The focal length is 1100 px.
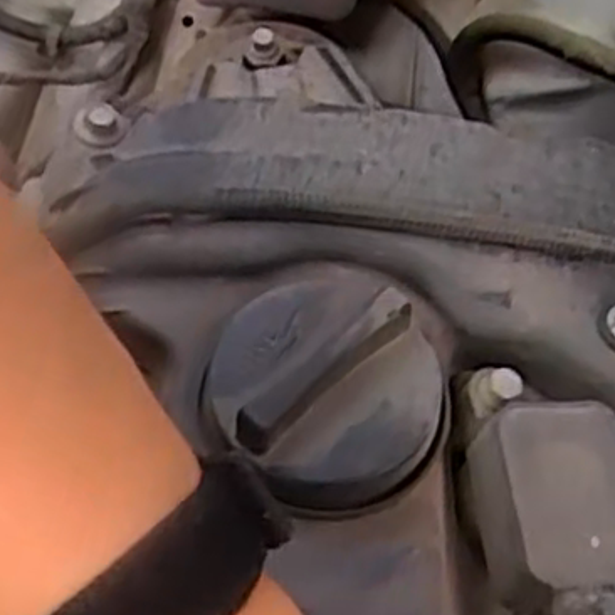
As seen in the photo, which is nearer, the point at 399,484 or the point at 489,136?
the point at 399,484

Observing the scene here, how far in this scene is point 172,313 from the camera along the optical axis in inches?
12.89

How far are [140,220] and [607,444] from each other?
0.15 metres

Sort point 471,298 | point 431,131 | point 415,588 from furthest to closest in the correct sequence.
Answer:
point 431,131, point 471,298, point 415,588

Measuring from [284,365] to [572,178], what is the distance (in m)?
0.13

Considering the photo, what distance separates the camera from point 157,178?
13.56 inches

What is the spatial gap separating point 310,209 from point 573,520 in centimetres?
11.9

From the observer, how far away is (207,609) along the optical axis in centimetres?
18.5

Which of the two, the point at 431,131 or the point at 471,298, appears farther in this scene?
the point at 431,131

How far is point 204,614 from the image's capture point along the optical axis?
18.4cm

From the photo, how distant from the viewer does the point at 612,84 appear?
0.52 meters

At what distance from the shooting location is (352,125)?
35.6cm

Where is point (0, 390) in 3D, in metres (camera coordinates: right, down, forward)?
(-0.052, 0.014, 0.187)

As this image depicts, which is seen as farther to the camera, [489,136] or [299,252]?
[489,136]

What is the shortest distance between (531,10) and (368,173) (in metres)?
0.22

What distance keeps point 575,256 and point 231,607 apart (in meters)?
0.19

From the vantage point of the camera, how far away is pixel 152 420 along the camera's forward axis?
0.687 feet

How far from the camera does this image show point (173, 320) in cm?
32.7

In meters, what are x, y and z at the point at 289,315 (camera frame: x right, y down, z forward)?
(-0.005, 0.002, 0.309)

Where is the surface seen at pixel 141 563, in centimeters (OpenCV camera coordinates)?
(-2.8, 4.3, 18.3)

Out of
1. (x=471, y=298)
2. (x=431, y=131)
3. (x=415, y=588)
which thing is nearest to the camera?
(x=415, y=588)

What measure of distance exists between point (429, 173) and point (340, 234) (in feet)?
0.14

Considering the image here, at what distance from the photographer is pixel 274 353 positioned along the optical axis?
0.30 metres
